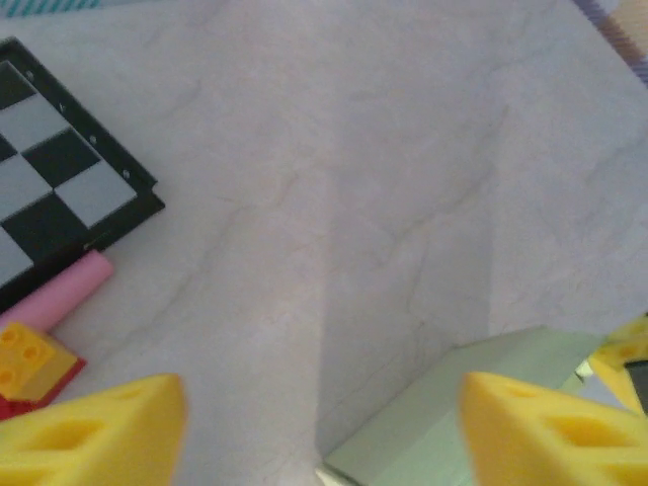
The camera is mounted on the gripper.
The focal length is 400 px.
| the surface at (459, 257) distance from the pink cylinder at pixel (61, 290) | 0.33 m. |
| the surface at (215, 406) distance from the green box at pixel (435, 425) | 0.16 m. |
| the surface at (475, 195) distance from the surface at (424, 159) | 0.06 m. |
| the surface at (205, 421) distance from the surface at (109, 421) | 0.24 m. |
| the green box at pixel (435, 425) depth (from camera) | 0.22 m. |
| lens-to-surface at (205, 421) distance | 0.28 m. |
